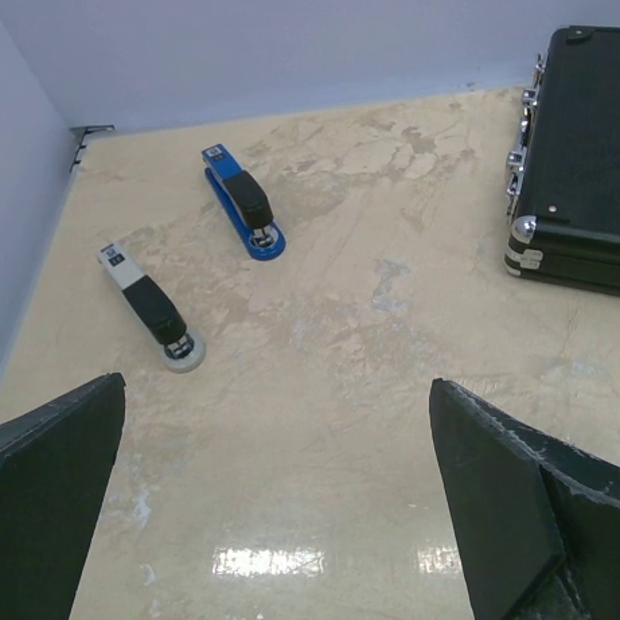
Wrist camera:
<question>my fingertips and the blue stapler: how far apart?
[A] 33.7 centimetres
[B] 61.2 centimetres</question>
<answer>A</answer>
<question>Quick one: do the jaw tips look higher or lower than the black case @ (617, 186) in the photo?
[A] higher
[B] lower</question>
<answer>B</answer>
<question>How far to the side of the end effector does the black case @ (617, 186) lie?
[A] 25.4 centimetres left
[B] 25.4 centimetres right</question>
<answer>B</answer>
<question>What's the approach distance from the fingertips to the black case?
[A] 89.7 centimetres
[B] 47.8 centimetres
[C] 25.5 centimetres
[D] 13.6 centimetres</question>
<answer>C</answer>
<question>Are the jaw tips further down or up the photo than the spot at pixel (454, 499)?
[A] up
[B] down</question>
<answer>A</answer>
